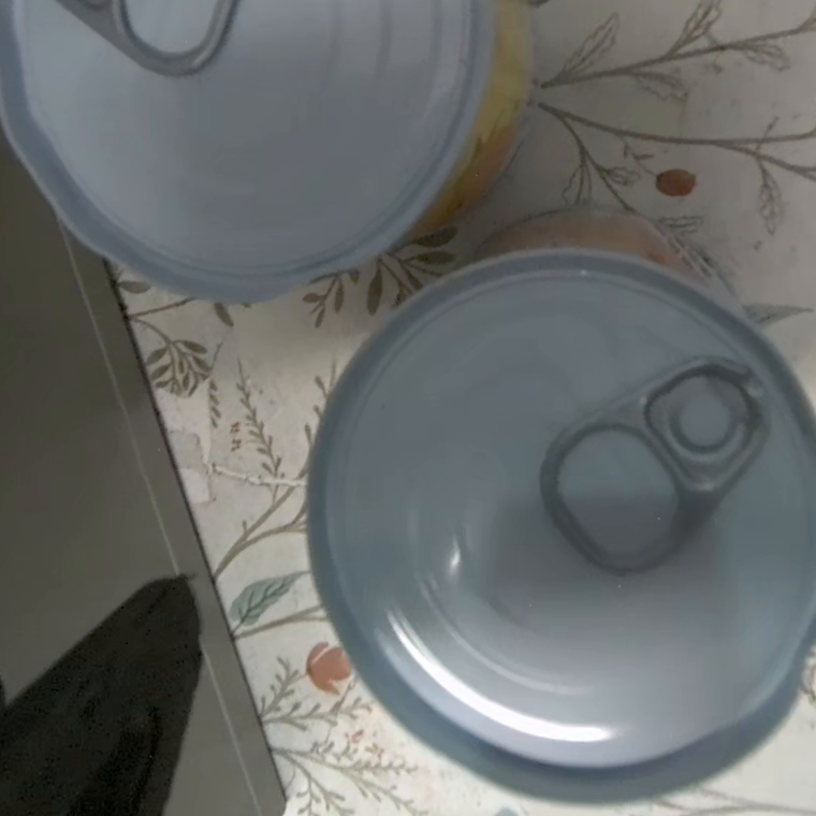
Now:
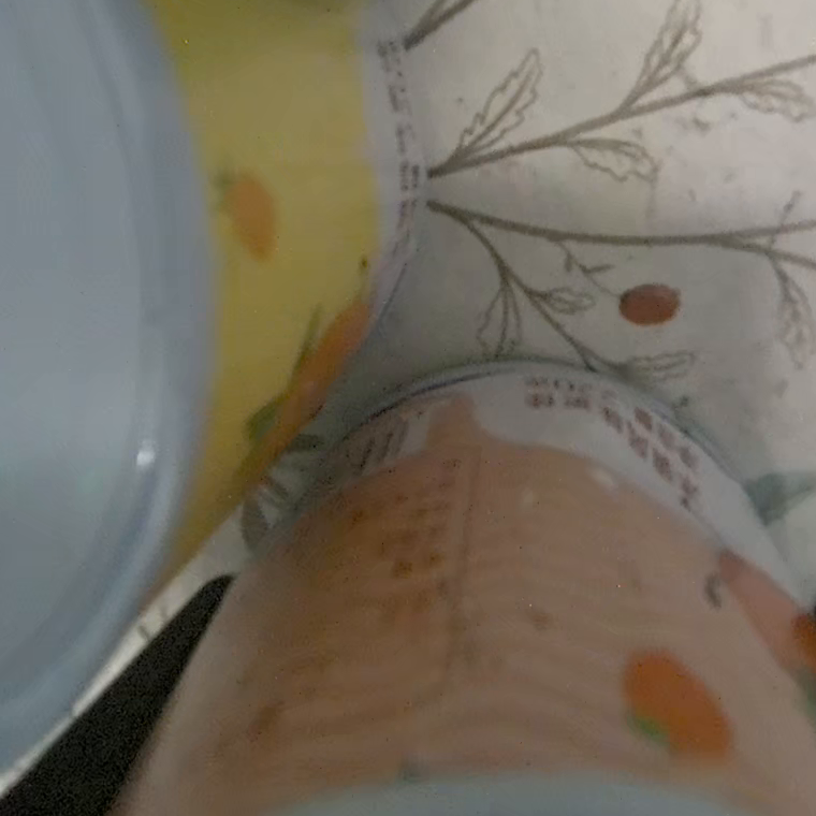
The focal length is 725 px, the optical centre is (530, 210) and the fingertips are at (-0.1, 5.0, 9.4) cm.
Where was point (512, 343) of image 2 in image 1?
[584, 201]
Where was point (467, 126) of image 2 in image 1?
[569, 57]
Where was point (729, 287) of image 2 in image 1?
[728, 175]
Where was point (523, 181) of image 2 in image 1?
[601, 96]
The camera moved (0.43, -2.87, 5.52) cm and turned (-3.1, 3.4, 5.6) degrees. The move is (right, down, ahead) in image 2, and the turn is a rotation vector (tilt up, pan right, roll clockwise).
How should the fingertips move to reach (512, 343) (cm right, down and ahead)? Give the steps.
Same point in image 1: (584, 201)
Lens distortion: small
Corrected for the turn = (584, 201) rotated by (3.1, -3.4, -5.6) degrees = (538, 159)
Parallax in y = 159 - 343 = -184 px
Pixels from centre = 159 - 210 = -51 px
Depth = (focal length * move down - pixels from centre * move ahead) / parallax = (725 * (-2.87) - (-51) * 5.52) / (-184) = (-2080.75 - (-281.52)) / (-184) = -1799.23 / (-184) = 9.8 cm
Right of the camera = (x - centre x) * depth / focal length = (512 - 530) * 9.8 / 725 = -0.2 cm
Down from the camera = (y - centre y) * depth / focal length = (343 - 210) * 9.8 / 725 = 1.8 cm
From the fingertips = (right, down, depth) - fingertips = (-0.2, 1.8, 9.8) - (-0.1, 5.0, 9.4) = (-0.1, -3.2, 0.4) cm
Would the fingertips close on that exact spot? no
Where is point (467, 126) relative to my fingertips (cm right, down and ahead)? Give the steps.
Same point in image 1: (569, 57)
Lens distortion: small
Corrected for the turn = (569, 57) rotated by (3.1, -3.4, -5.6) degrees = (509, 15)
Parallax in y = 15 - 126 = -111 px
Pixels from centre = 15 - 210 = -195 px
Depth = (focal length * move down - pixels from centre * move ahead) / parallax = (725 * (-2.87) - (-195) * 5.52) / (-111) = (-2080.75 - (-1076.4)) / (-111) = -1004.35 / (-111) = 9.0 cm
Right of the camera = (x - centre x) * depth / focal length = (467 - 530) * 9.0 / 725 = -0.8 cm
Down from the camera = (y - centre y) * depth / focal length = (126 - 210) * 9.0 / 725 = -1.0 cm
From the fingertips = (right, down, depth) - fingertips = (-0.8, -1.0, 9.0) - (-0.1, 5.0, 9.4) = (-0.7, -6.0, -0.4) cm
Would the fingertips close on that exact spot? no
